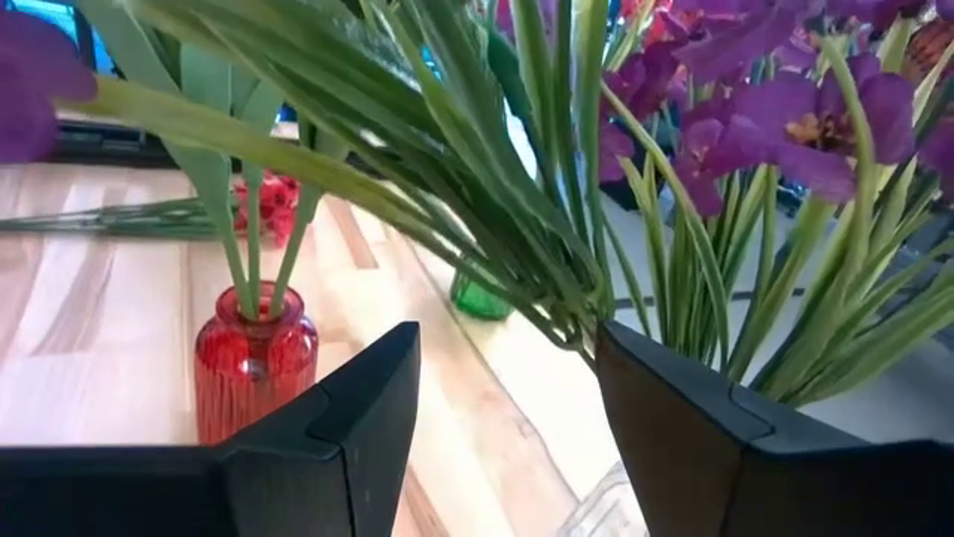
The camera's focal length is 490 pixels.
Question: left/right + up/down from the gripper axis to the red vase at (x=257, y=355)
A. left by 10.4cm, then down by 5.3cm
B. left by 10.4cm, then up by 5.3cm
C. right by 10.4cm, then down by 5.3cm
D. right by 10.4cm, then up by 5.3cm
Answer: A. left by 10.4cm, then down by 5.3cm

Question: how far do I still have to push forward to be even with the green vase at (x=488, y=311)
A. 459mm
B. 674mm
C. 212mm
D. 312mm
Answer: D. 312mm

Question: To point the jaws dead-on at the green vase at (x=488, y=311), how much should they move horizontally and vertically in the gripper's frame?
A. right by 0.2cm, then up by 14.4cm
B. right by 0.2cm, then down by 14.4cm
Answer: B. right by 0.2cm, then down by 14.4cm

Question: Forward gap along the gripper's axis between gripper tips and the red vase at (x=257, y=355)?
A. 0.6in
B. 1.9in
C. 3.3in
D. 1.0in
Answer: C. 3.3in

